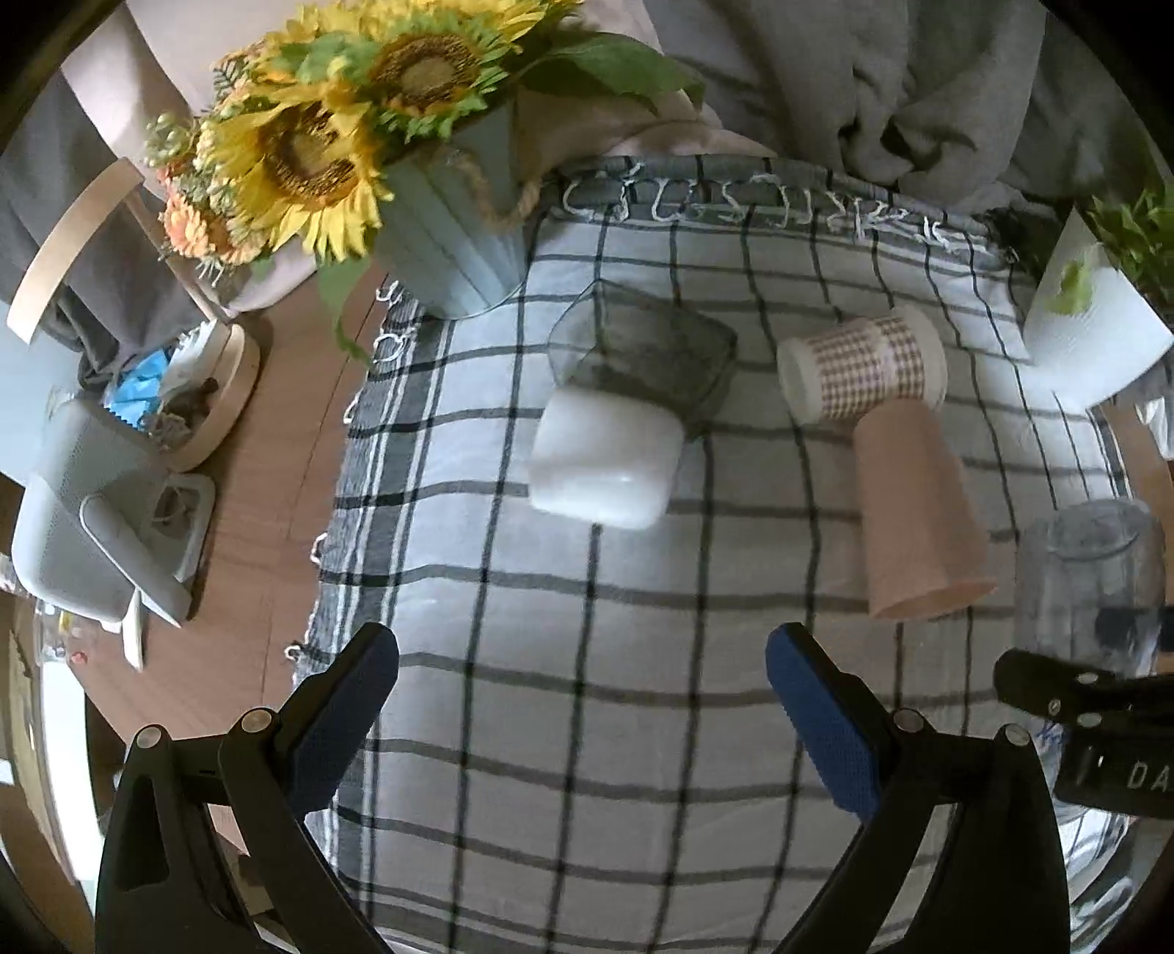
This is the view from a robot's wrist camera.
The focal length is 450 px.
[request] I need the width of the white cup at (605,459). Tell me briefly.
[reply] Just about 6.5 cm.
